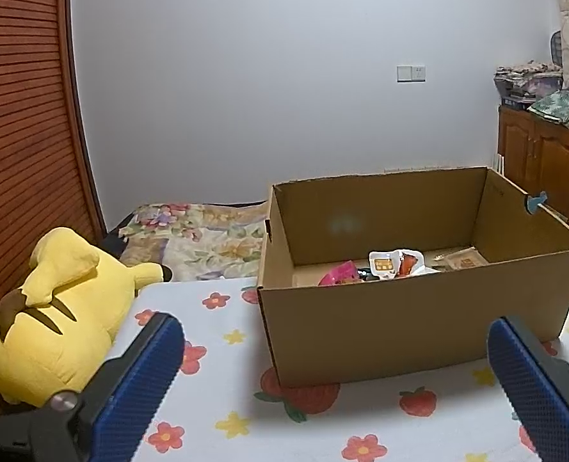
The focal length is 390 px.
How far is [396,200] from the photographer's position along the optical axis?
51.7cm

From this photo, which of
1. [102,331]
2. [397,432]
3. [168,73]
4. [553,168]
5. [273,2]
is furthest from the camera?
[168,73]

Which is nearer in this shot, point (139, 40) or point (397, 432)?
point (397, 432)

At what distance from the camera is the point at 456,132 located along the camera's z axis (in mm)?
2163

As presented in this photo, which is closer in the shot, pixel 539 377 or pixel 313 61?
pixel 539 377

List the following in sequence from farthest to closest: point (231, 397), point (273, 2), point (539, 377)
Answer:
point (273, 2), point (231, 397), point (539, 377)

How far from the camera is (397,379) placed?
0.350 meters

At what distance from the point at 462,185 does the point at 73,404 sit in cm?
53.2

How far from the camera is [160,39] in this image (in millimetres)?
1912

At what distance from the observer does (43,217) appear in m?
0.950

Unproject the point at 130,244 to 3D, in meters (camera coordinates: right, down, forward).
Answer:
(-0.523, 0.049, 1.257)

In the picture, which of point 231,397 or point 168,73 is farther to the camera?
point 168,73

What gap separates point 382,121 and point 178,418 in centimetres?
207.9

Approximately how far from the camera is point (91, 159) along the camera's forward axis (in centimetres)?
218.9

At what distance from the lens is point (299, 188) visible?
1.683 ft

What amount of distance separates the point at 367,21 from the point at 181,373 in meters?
2.050

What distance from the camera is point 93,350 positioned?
0.609 meters

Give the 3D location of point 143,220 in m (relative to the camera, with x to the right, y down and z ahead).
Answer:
(-0.536, -0.034, 1.419)

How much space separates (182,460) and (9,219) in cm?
80.0

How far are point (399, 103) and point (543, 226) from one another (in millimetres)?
1910

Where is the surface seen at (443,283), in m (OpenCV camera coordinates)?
(0.127, 0.044, 0.297)

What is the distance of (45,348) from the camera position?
51.8cm

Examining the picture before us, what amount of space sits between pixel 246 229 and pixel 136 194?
122.1cm
